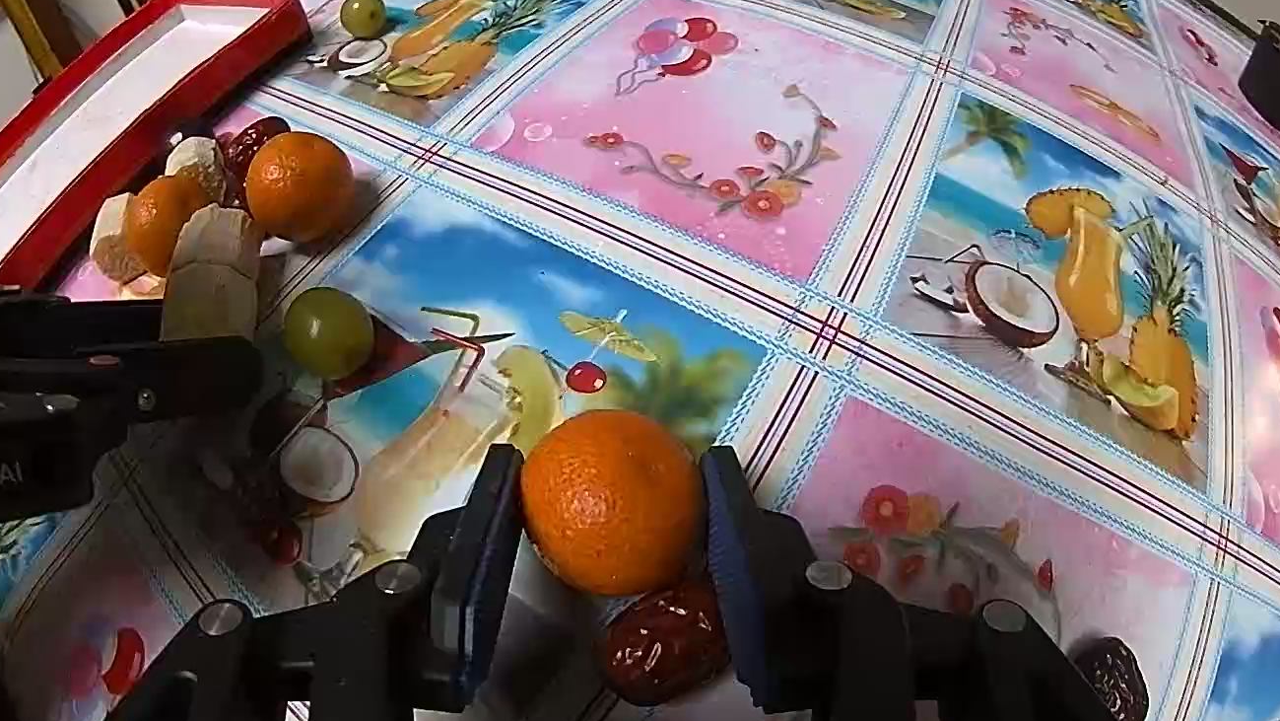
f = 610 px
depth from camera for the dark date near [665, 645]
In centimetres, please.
The depth is 9.9 centimetres.
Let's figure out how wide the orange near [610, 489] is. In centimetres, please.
Something like 3.3 centimetres.
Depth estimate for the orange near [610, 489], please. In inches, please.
It's roughly 4.0 inches from the lens.
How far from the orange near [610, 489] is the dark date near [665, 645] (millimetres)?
Somewhere around 33 millimetres.
